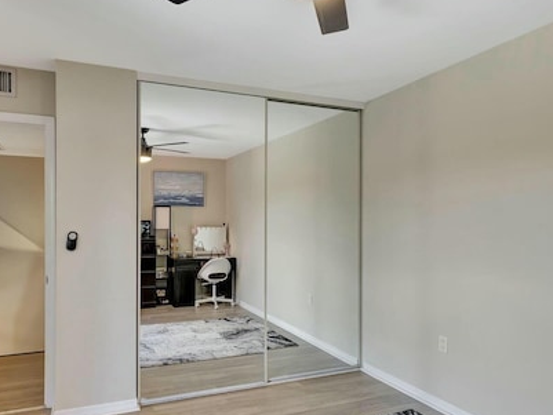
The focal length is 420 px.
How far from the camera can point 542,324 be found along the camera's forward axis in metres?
2.51

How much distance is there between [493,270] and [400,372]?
1255 millimetres

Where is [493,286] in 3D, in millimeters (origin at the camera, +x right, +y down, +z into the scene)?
(1387, 507, 2801)

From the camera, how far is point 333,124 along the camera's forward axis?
4086 millimetres

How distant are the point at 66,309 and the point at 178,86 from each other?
72.6 inches

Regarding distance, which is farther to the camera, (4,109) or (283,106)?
(283,106)

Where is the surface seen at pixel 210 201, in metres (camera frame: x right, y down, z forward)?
(-0.64, -0.05, 3.97)

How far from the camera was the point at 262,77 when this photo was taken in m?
3.30

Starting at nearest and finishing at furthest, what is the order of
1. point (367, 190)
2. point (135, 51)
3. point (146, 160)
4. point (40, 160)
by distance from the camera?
point (135, 51)
point (146, 160)
point (367, 190)
point (40, 160)

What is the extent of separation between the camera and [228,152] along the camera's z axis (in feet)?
13.4

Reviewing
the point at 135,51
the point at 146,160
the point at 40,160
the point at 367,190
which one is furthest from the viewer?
the point at 40,160

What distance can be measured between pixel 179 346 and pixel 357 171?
232 cm

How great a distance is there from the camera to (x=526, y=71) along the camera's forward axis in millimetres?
2614

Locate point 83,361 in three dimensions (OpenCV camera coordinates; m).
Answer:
(-1.36, 1.08, 2.86)

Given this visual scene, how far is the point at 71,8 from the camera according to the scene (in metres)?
2.16

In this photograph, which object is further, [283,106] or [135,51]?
[283,106]

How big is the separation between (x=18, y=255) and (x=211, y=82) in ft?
10.9

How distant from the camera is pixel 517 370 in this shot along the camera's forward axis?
2.64m

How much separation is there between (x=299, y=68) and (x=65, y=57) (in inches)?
64.6

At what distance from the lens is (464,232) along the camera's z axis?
3000mm

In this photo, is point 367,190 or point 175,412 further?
point 367,190

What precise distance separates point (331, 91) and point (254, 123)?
731 millimetres

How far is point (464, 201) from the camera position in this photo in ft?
9.84
